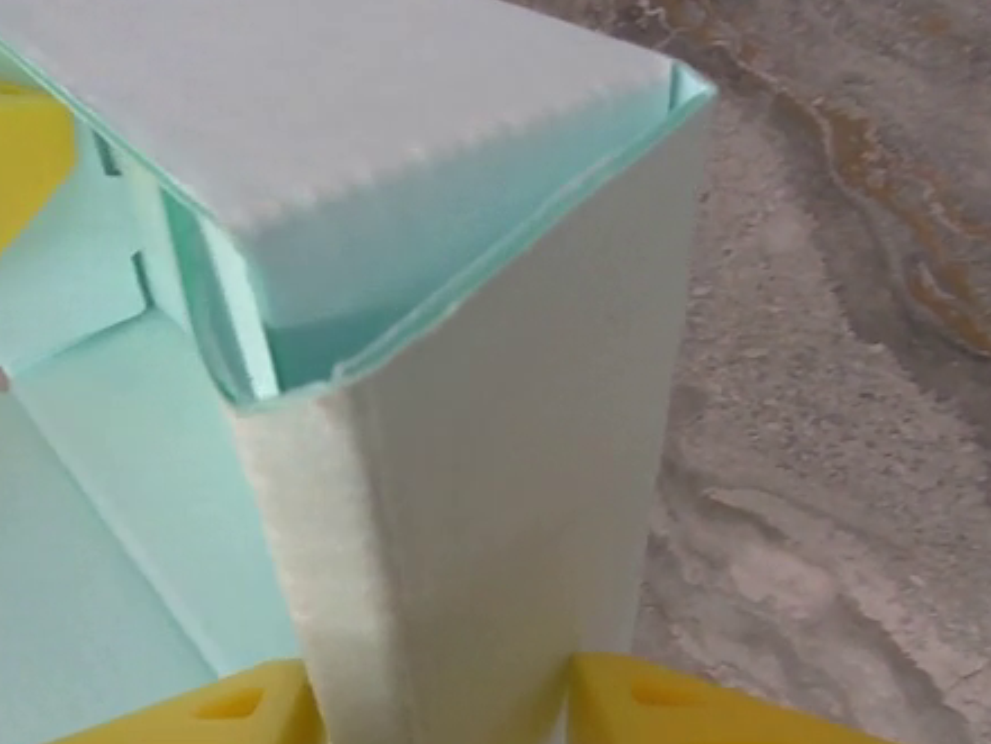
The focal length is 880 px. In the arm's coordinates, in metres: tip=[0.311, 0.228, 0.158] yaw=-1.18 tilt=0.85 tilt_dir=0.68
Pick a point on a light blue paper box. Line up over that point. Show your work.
Light blue paper box: pixel (360, 324)
Going straight down, the gripper lands at: (446, 697)
Gap right in the picture ≈ 0.008 m, after correcting for the viewing angle (in raw pixels, the point is left of the landing spot)
Gap up in the picture ≈ 0.025 m
Picture right, in the arm's axes = (cos(yaw), sin(yaw)) = (cos(-1.18), sin(-1.18)) = (0.381, -0.925)
Picture up, in the arm's axes = (-sin(yaw), cos(yaw)) = (0.925, 0.381)
Move = gap right × picture right + gap up × picture up = 0.008 × (0.381, -0.925) + 0.025 × (0.925, 0.381) = (0.026, 0.002) m
Target = tip + move = (0.311, 0.228) + (0.026, 0.002) = (0.337, 0.230) m
Distance to move = √(0.026² + 0.002²) = 0.026 m
Lined up to begin with (within 0.02 m)? 0.026 ≥ 0.02, so no
